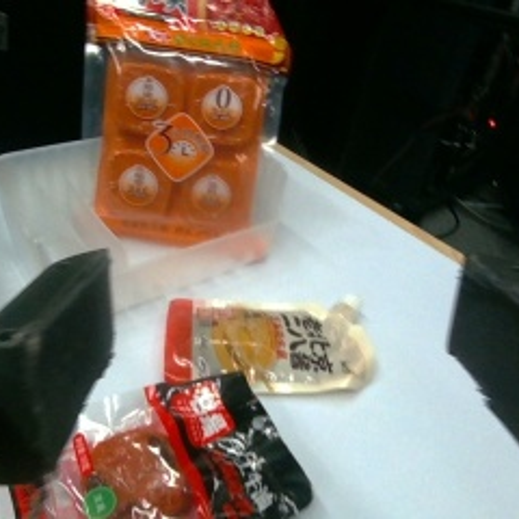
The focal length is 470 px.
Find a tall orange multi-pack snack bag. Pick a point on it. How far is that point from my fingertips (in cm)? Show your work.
Where the fingertips would meet: at (271, 294), depth: about 11.2 cm
Tall orange multi-pack snack bag: at (187, 57), depth: about 41.6 cm
Forward = object depth - fingertip depth = 41.6 - 11.2 = 30.4 cm
Right of the fingertips: about -5.0 cm
Down from the fingertips: about -18.9 cm
Distance = sqrt(forward^2 + right^2 + down^2) = sqrt(30.4^2 + (-5.0)^2 + (-18.9)^2) = 36.1 cm
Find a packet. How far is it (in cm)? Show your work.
Pixel: (297, 347)
Edges: (165, 347), (370, 344)
Size in the image = sqrt((370 - 165)^2 + (347 - 344)^2) = 205 px
True size: about 16.1 cm
Depth = focal length * true size / size in the image = 470 * 16.1 / 205 = 36.9 cm
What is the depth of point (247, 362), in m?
0.344
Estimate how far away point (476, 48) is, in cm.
141.2
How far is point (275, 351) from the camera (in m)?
0.352
